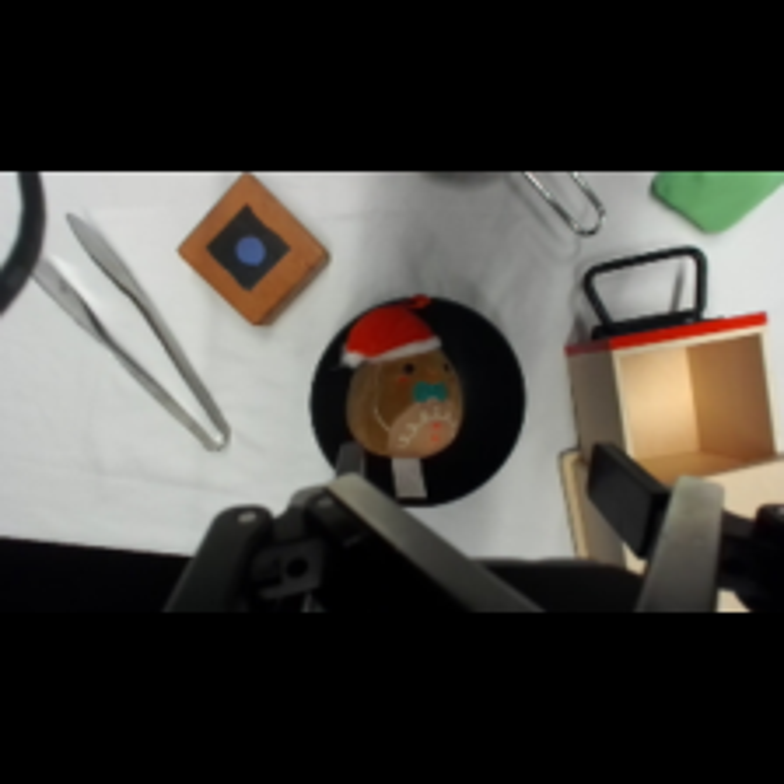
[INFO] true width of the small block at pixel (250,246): 9.3 centimetres
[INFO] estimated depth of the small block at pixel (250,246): 34.7 centimetres
